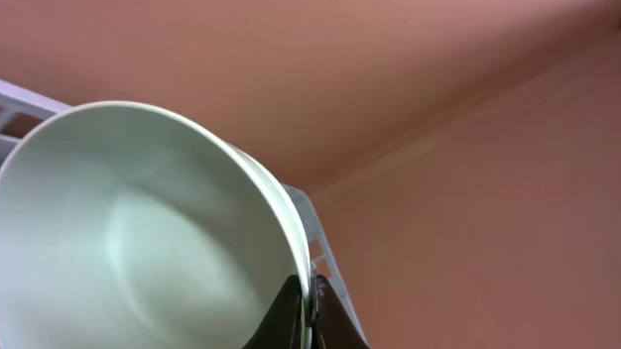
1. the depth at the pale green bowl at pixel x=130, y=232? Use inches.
5.5 inches
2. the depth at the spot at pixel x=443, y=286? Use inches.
20.1 inches
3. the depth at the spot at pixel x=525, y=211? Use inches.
19.2 inches
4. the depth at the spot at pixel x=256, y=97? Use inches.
11.6 inches
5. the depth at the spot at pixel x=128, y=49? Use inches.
7.7 inches
